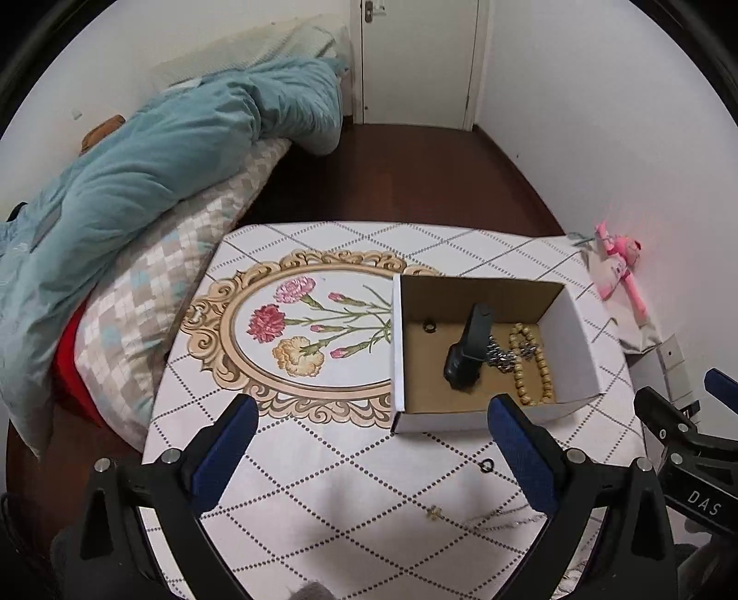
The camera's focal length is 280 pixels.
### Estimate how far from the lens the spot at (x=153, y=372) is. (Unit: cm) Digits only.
27.9

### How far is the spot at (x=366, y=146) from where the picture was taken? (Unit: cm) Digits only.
152.5

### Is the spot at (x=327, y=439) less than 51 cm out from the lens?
yes

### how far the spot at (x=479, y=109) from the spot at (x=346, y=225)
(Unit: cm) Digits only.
204.8

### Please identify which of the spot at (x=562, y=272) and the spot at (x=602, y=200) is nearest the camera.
spot at (x=562, y=272)

